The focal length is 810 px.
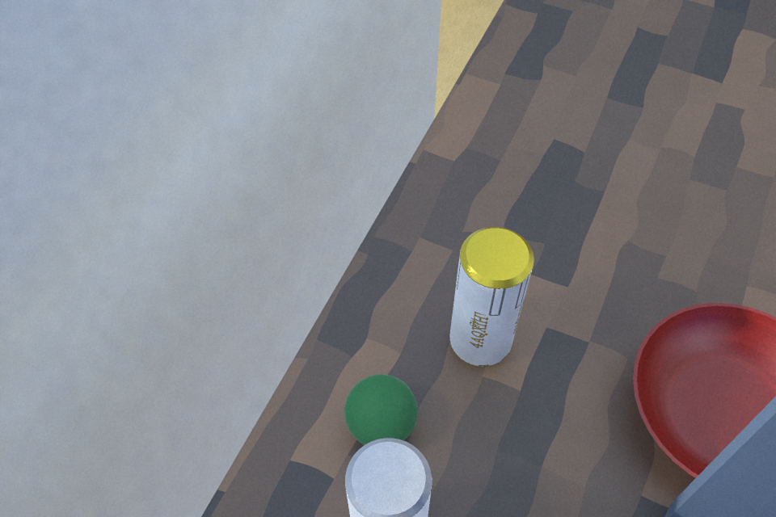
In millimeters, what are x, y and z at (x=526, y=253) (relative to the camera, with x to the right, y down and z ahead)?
(99, -4, 580)

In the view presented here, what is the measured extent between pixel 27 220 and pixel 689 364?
0.545 metres

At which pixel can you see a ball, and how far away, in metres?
(381, 409), 0.599 metres

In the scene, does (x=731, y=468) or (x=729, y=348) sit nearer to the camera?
(x=731, y=468)

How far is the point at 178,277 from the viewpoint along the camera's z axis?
89.6 centimetres

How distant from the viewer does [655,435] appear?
1.998 feet

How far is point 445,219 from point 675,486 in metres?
0.304

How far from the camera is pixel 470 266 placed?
574mm

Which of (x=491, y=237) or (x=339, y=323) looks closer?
(x=491, y=237)

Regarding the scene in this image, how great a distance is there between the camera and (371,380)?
0.616m

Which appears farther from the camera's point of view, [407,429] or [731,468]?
[407,429]

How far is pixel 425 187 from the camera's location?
783 mm

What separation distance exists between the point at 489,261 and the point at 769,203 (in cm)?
35.4

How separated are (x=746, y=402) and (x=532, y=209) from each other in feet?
0.821

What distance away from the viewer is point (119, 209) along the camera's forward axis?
2.437ft

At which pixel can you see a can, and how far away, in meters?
(489, 294), 0.577 meters

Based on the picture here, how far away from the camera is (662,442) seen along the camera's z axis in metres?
0.615

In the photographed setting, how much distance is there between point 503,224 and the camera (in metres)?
0.759

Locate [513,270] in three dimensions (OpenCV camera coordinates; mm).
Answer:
(89, 8, 572)
